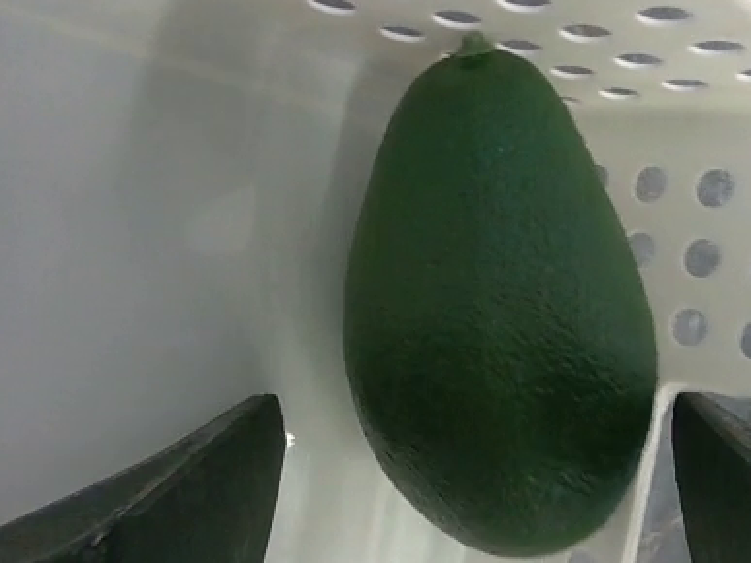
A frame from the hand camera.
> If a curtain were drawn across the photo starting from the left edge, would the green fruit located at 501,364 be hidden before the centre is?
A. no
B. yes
A. no
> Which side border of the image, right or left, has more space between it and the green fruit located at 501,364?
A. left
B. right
A. left
